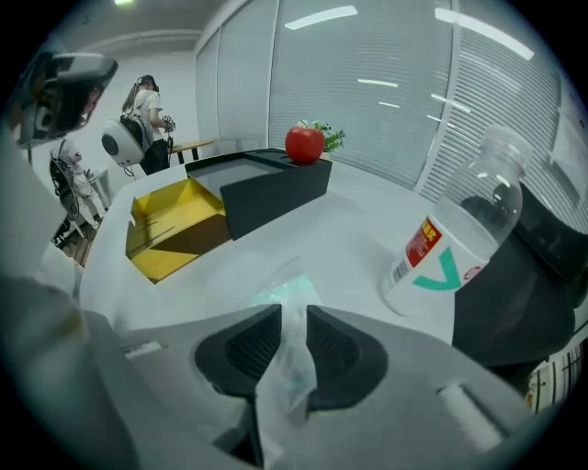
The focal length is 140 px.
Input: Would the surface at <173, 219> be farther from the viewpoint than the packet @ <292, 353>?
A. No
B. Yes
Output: B.
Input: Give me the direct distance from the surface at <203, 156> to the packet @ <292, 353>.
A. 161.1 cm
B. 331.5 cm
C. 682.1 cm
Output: B.
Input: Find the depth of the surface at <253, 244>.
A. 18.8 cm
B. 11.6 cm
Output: A.
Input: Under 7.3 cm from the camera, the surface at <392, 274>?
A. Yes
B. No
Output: B.
